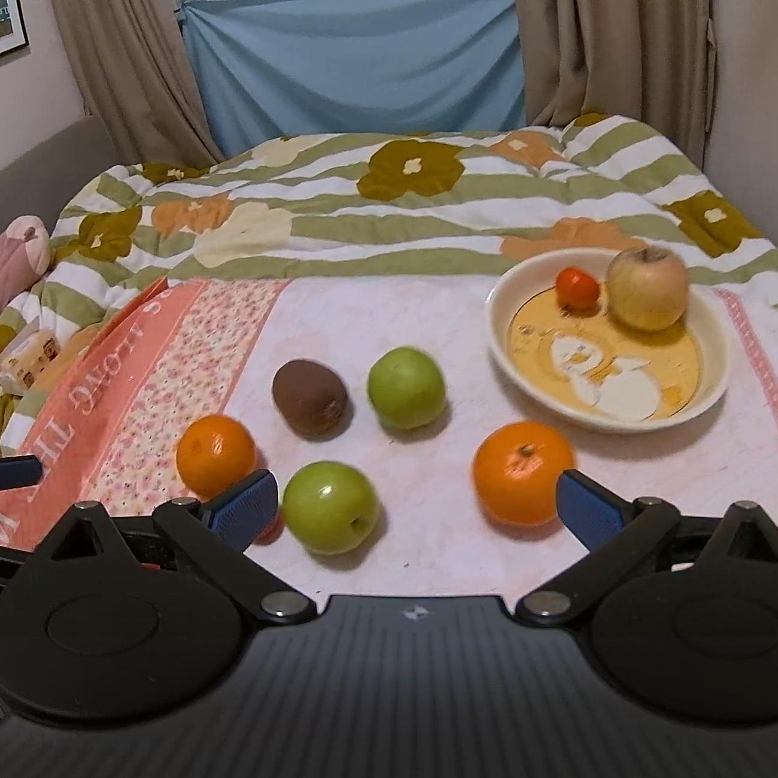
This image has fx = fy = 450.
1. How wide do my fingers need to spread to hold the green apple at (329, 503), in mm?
roughly 53 mm
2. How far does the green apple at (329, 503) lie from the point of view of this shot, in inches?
roughly 9.0 in
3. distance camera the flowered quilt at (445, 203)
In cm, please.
roughly 86.0 cm
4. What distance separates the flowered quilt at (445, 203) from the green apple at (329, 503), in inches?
roughly 29.9 in
